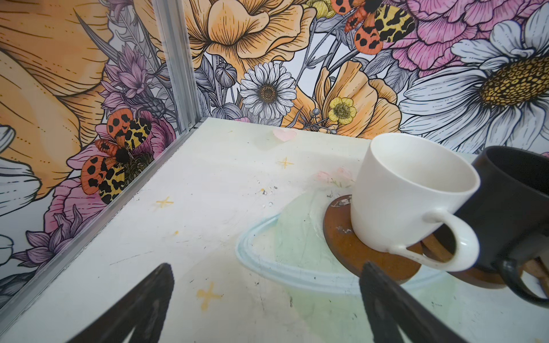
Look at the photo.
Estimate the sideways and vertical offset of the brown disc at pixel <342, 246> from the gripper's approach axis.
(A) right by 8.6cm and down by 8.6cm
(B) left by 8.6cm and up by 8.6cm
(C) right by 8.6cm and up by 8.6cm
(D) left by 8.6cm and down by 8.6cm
(A) right by 8.6cm and down by 8.6cm
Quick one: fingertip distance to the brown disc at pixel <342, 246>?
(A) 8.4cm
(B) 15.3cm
(B) 15.3cm
